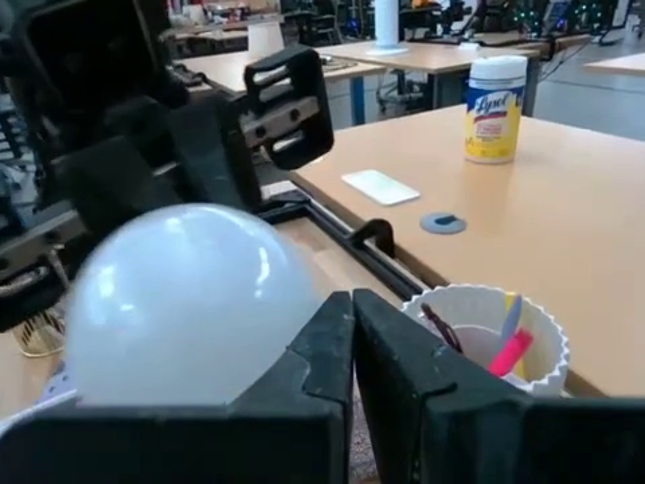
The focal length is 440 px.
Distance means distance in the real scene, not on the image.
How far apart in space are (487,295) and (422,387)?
12.40 inches

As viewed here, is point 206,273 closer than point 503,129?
Yes

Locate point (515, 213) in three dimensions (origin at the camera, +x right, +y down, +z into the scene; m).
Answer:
(0.319, -0.048, 0.728)

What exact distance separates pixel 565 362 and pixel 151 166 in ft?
0.880

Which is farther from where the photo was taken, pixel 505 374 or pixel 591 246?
pixel 591 246

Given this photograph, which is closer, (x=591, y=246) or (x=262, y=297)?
(x=262, y=297)

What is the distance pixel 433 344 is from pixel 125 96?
16.5 centimetres

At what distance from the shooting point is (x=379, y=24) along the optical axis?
2775 millimetres

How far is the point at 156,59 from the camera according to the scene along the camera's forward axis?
180 mm

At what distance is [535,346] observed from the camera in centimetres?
31.1

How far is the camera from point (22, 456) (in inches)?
1.34

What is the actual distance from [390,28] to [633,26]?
315.7 cm

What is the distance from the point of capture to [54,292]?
0.603 ft

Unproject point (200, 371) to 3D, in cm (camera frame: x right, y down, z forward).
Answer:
(-2.8, 3.0, 10.0)

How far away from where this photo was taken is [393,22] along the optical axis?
9.034ft

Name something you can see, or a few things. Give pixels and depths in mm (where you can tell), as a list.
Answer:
- bulb [184,303]: 104 mm
- glass [272,309]

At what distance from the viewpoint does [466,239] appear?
26.28 inches

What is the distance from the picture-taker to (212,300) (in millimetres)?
105
